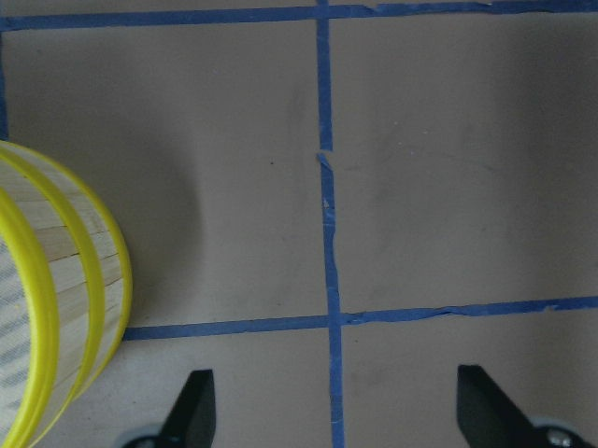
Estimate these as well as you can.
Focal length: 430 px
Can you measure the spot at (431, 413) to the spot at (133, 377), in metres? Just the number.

0.24

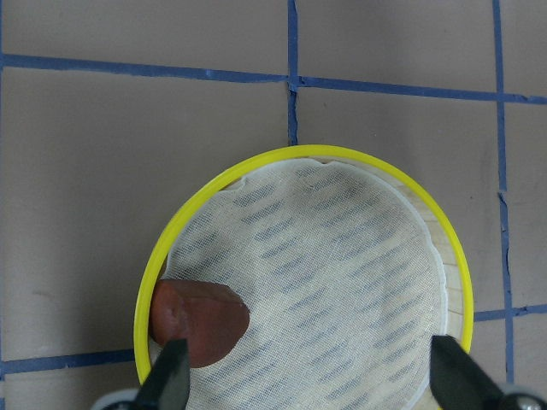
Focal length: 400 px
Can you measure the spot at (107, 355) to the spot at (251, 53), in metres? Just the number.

0.29

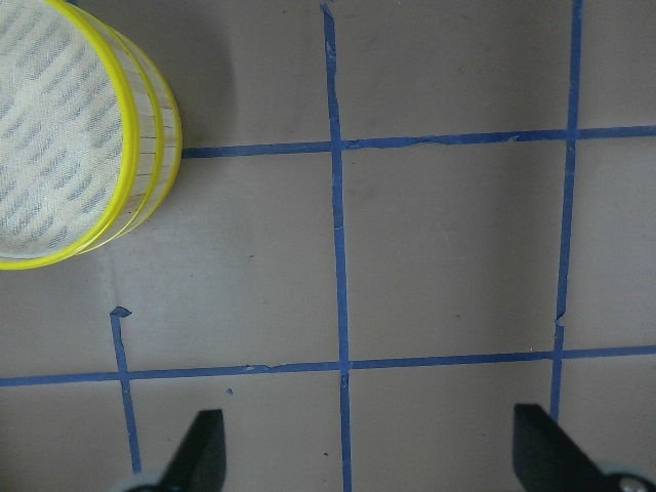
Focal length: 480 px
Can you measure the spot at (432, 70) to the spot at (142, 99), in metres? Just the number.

0.27

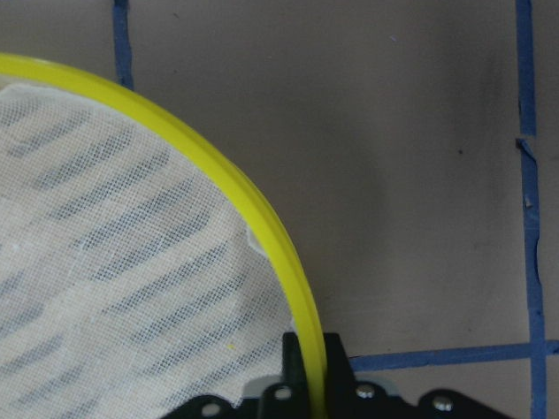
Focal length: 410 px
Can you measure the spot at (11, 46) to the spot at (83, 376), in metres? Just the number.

0.19

